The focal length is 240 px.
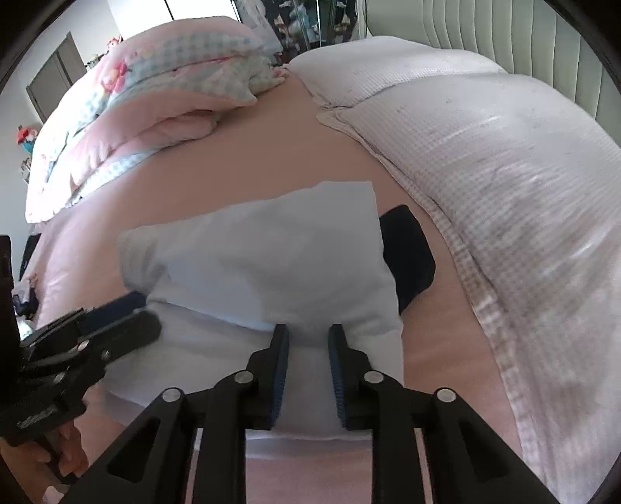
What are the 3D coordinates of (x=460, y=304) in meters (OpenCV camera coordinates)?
(0.095, 0.022, 0.129)

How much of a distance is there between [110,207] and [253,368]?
0.562 meters

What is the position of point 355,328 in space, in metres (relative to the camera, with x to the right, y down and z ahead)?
(0.023, 0.030, 0.117)

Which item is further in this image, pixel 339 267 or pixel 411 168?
pixel 411 168

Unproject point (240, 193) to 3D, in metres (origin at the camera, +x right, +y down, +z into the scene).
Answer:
(-0.080, -0.086, 0.253)

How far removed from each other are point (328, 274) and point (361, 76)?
1.305 feet

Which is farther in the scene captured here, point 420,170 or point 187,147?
point 187,147

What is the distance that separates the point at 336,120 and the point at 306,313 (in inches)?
12.08

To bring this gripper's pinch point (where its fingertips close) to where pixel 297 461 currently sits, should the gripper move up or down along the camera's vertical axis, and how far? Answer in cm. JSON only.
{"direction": "down", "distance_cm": 7.7}

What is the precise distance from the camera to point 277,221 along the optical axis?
0.124 metres

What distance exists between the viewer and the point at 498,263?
0.118 meters

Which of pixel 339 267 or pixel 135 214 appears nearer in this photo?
pixel 339 267

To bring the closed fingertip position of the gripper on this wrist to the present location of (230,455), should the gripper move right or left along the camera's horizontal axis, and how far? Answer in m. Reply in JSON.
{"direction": "left", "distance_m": 0.021}

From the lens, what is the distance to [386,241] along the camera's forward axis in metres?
0.138

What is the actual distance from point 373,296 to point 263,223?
0.070 m

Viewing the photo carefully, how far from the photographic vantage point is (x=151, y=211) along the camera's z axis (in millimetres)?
299

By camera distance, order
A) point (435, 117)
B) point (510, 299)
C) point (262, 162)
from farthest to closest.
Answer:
point (262, 162), point (435, 117), point (510, 299)

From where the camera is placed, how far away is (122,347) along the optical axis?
110 millimetres

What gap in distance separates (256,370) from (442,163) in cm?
20.7

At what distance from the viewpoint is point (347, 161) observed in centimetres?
24.2

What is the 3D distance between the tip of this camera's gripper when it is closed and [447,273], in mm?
98

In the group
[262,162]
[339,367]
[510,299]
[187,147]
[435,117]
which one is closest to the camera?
[339,367]

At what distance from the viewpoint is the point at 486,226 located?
0.427 ft

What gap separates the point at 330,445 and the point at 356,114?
0.363 metres

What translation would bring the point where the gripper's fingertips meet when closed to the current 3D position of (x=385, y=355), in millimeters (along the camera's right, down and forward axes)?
(36, 6, -20)

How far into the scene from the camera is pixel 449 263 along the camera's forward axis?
0.472 feet

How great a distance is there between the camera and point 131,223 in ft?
0.990
